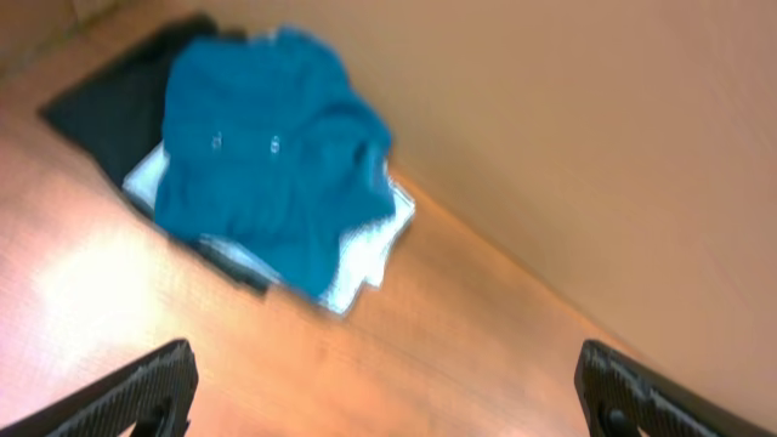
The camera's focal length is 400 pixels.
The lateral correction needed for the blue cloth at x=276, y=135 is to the left.
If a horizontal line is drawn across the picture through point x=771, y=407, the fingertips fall above it.
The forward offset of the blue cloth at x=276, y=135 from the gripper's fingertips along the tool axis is 37.1 centimeters.
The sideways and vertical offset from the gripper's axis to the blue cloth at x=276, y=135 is 12.9 centimeters to the left and 3.8 centimeters down.
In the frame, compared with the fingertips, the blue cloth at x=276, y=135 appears higher.
